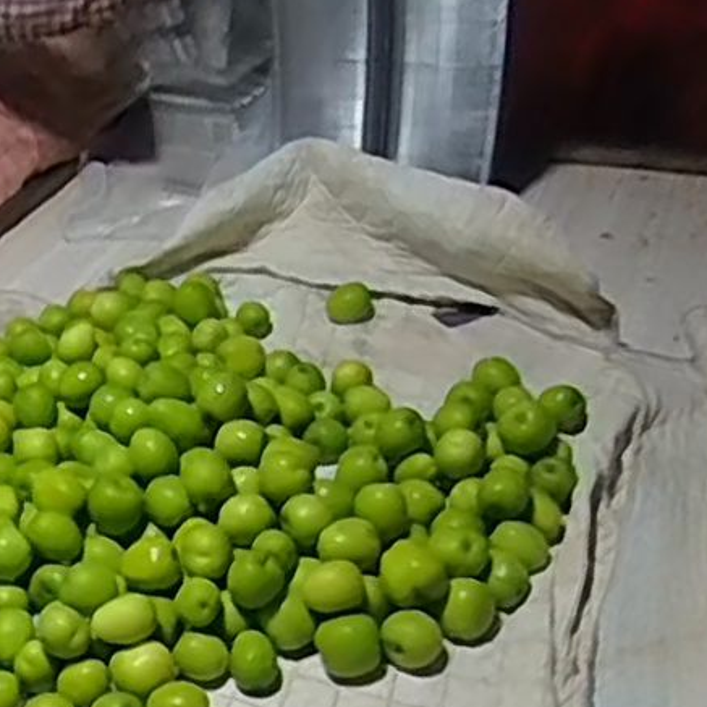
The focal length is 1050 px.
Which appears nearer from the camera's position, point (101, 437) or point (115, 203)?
point (101, 437)

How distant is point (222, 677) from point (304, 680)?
2.97 inches

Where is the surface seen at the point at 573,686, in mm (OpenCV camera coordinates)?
(197, 300, 950)

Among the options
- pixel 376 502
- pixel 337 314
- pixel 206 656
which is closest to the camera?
pixel 206 656

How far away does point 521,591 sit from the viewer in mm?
1025

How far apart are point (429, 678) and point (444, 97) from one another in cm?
105.8

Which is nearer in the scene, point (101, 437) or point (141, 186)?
point (101, 437)

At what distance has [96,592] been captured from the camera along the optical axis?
0.936 m

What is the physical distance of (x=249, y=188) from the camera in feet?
5.055

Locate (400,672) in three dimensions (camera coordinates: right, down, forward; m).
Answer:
(0.044, 0.289, 0.941)

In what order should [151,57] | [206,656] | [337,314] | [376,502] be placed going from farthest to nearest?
[151,57], [337,314], [376,502], [206,656]

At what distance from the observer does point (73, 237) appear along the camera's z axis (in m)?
1.684

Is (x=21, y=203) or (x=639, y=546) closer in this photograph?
(x=639, y=546)

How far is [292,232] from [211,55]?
13.55 inches

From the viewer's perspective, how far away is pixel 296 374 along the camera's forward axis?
1266 millimetres

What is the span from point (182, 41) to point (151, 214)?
0.857 feet

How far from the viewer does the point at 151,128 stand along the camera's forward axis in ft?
5.933

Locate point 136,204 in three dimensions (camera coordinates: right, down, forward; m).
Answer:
(-0.358, -0.243, 1.755)

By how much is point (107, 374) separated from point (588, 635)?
0.586 meters

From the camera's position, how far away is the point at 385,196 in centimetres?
154.0

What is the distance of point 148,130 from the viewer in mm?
1812

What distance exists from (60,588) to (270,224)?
75.5cm

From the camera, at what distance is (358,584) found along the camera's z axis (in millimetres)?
929
